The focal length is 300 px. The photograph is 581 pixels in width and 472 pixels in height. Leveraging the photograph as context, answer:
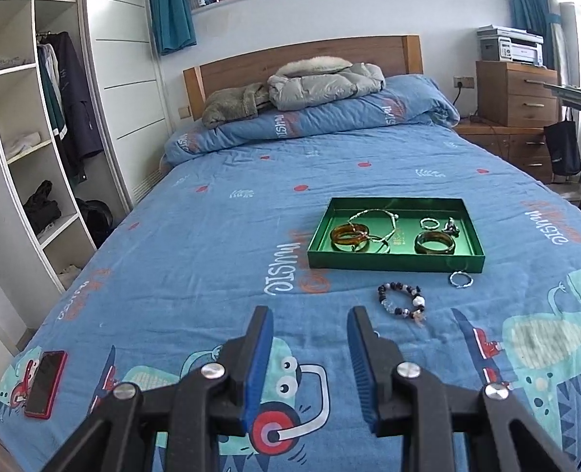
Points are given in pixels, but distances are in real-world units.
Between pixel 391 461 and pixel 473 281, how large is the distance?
0.301 m

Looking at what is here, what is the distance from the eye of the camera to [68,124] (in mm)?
1092

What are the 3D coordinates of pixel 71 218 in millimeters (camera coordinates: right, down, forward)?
(-1014, -77, 1110)

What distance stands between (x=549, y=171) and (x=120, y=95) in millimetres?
2837

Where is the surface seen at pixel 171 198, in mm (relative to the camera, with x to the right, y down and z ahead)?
(-436, -135, 1024)

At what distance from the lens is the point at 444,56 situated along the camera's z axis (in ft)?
5.203

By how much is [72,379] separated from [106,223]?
50.86 inches

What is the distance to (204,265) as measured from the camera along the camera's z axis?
59.3 cm

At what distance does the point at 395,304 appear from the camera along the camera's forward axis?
408 millimetres

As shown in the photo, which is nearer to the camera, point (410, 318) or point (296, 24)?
point (410, 318)

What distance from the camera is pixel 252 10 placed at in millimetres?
1548

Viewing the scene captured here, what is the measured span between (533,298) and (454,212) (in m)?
0.289

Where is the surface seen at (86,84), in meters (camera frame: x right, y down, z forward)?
(-1.069, -0.773, 1.128)

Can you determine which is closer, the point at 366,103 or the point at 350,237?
the point at 350,237

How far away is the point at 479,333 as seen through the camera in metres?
0.324

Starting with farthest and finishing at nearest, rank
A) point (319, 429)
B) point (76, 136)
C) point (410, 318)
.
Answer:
point (76, 136)
point (410, 318)
point (319, 429)

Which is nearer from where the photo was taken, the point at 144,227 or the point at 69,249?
the point at 144,227

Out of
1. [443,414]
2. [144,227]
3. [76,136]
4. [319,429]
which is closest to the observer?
[443,414]

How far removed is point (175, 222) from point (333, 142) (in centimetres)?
76.6

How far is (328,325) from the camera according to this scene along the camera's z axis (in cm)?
40.5

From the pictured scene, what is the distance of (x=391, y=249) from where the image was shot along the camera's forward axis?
520 mm

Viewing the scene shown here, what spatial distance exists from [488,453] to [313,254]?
45.9 centimetres

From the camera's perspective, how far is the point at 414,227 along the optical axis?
1.864ft
